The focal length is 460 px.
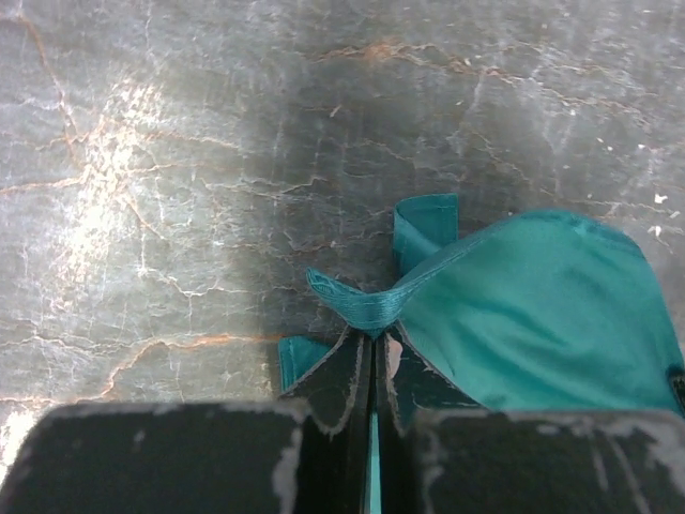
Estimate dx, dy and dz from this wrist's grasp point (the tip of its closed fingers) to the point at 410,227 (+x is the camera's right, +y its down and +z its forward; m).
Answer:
(0.029, -0.036, 0.119)

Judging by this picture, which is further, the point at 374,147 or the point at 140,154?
the point at 374,147

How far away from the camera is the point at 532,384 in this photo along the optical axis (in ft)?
0.866

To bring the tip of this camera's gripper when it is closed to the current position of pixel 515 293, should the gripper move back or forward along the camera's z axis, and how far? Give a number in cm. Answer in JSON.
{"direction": "forward", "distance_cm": 9.6}

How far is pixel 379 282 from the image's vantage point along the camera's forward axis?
11.07 inches

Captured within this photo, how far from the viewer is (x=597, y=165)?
291 millimetres

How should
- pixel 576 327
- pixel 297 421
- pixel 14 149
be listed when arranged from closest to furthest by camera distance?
pixel 297 421 → pixel 14 149 → pixel 576 327

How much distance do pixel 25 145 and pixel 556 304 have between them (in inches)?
10.69

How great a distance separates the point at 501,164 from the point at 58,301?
0.828 feet

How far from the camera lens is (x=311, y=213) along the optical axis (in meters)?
0.256

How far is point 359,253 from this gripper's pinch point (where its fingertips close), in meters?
0.124

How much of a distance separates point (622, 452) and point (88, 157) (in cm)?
24.3

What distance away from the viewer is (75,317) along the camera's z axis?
0.246m

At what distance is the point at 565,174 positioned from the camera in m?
0.287

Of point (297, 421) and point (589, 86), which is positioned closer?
point (297, 421)

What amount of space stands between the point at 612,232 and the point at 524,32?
0.122 meters

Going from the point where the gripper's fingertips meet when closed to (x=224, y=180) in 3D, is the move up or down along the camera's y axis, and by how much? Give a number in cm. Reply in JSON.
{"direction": "up", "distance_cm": 5.8}

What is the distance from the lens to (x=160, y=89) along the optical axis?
0.220 meters

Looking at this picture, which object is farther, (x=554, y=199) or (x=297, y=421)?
(x=554, y=199)

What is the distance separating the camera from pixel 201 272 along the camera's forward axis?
0.253 meters

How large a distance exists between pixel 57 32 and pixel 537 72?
9.46 inches

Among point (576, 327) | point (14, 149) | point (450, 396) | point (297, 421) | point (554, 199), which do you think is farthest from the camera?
point (554, 199)

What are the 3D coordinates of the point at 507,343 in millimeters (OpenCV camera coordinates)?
(94, 49, 254)

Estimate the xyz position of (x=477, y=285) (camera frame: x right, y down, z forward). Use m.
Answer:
(0.072, 0.015, 0.242)

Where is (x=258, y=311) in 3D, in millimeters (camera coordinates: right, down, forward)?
(-47, 31, 268)

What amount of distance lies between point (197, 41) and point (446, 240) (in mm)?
166

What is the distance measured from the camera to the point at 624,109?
28.1 cm
